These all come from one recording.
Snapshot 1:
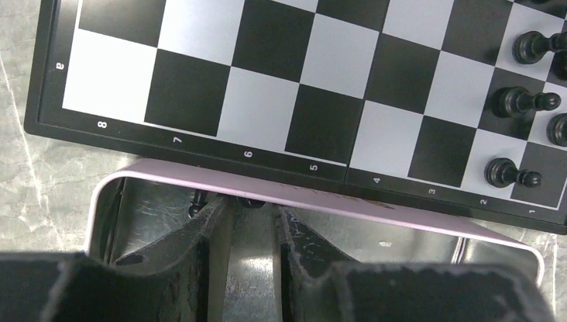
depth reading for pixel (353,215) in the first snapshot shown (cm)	12.5
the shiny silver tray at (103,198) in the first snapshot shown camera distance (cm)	11.8
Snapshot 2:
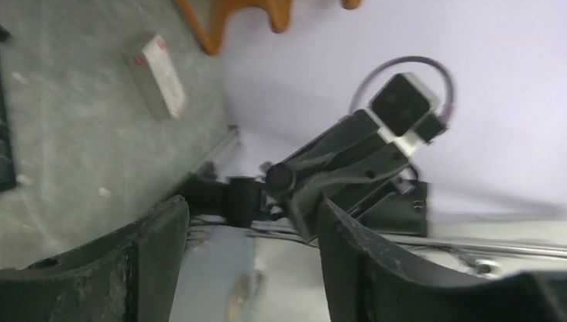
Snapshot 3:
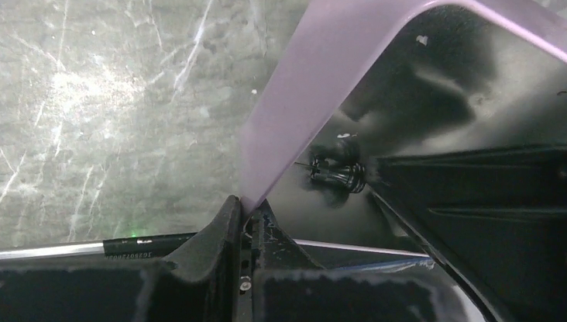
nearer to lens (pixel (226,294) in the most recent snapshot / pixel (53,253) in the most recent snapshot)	pixel (226,294) in the most recent snapshot
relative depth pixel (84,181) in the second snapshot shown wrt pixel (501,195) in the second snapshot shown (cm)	-42.5
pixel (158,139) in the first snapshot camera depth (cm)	14.2
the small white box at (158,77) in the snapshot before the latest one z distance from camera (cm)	45.5
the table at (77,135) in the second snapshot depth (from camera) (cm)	35.7
